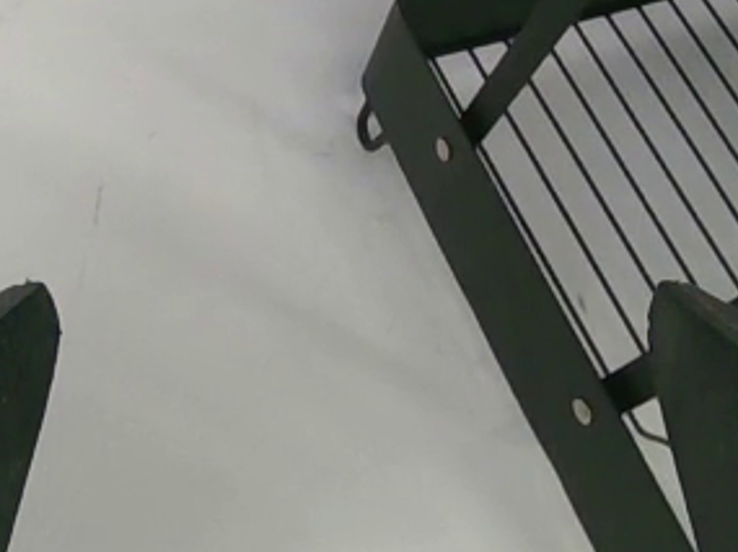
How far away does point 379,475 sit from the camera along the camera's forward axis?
34.9 centimetres

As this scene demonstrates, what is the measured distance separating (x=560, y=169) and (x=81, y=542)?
0.228m

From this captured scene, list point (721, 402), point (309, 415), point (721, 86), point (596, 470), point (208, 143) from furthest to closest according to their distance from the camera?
point (721, 86) → point (208, 143) → point (309, 415) → point (596, 470) → point (721, 402)

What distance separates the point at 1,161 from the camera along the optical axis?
1.187 feet

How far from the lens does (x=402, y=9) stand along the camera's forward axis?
34.6 centimetres

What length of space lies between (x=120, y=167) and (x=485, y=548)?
18.6 centimetres

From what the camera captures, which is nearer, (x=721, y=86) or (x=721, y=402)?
(x=721, y=402)

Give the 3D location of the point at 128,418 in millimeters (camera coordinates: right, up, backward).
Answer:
(-79, -46, -336)

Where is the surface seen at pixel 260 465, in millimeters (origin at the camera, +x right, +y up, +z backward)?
(-36, -62, -341)

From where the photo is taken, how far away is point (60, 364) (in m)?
0.338

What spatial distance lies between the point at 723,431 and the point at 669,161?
32.3 centimetres

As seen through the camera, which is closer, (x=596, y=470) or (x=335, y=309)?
(x=596, y=470)

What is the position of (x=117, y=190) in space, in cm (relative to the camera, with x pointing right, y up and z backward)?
(-9.1, 3.1, -36.8)

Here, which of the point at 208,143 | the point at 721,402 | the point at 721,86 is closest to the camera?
the point at 721,402

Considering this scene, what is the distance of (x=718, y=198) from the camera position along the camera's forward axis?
0.425 m

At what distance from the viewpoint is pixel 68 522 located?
32.0 centimetres

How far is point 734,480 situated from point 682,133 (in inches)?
13.38

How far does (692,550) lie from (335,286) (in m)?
0.152

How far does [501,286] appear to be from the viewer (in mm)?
335

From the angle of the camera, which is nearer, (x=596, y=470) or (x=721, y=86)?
(x=596, y=470)

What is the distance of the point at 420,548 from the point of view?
1.122 feet

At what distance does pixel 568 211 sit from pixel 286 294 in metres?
0.120

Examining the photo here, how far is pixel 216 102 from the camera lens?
1.289ft
